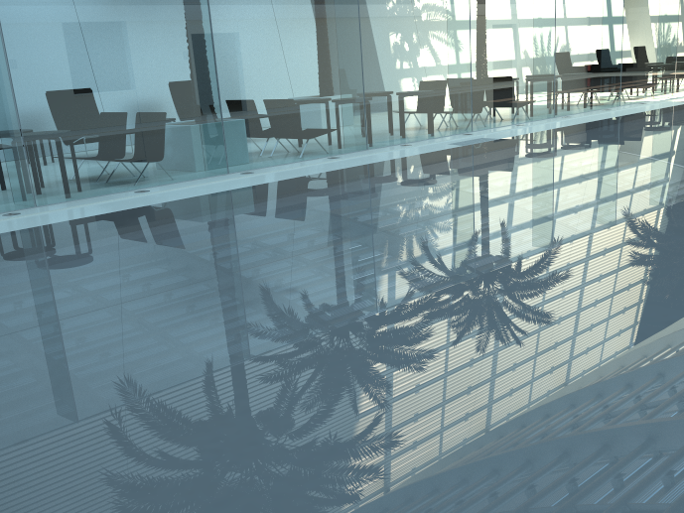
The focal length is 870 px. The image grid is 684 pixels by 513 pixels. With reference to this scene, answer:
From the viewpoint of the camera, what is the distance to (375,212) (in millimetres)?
8850

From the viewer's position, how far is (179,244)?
791cm

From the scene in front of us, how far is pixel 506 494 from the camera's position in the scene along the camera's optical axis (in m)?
2.99

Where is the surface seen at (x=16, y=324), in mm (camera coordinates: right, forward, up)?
(-2091, 5669, -449)

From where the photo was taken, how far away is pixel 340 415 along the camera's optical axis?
3.82m

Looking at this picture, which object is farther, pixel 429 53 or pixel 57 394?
pixel 429 53

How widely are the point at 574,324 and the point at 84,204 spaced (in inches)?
280

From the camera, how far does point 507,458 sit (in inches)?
129

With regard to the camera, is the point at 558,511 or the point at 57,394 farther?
the point at 57,394

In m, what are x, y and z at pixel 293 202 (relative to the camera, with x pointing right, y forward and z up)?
(-0.53, 9.81, 0.58)

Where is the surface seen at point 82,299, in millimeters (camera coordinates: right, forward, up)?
(-1821, 6208, -310)

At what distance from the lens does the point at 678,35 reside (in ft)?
71.6

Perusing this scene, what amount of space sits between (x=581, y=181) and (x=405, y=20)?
18.8 ft

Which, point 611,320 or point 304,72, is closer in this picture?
point 611,320

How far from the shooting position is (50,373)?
4.67m

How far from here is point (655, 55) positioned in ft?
69.2

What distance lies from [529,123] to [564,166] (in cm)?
618

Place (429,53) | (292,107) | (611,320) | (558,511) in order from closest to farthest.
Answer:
(558,511)
(611,320)
(292,107)
(429,53)

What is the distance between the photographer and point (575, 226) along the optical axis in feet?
24.7

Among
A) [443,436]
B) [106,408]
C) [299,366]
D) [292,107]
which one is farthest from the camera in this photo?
[292,107]

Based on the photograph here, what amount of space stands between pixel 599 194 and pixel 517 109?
336 inches

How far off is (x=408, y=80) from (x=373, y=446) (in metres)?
12.0

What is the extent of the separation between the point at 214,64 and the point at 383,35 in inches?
134
